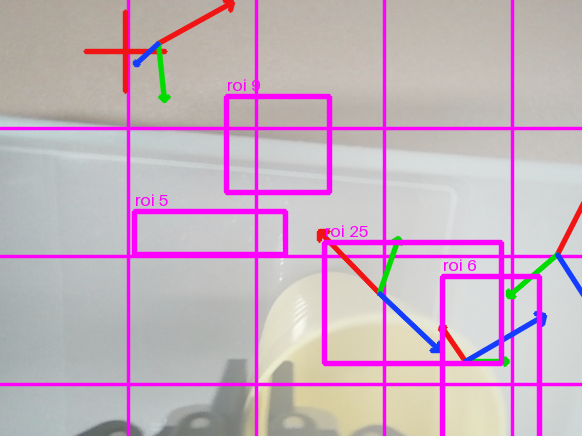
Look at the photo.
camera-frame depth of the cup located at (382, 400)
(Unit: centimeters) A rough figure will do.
20 cm
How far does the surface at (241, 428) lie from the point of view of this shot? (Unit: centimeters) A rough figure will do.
13 cm
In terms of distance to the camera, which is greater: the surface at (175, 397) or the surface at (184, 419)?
the surface at (175, 397)
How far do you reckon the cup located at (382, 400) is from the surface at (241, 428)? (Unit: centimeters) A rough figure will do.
9 cm
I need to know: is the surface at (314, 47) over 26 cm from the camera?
nope
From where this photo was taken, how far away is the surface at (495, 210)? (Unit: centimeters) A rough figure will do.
21 cm
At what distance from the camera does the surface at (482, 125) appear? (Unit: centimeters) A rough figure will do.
20 cm
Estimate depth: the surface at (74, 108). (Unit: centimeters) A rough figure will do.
20 cm
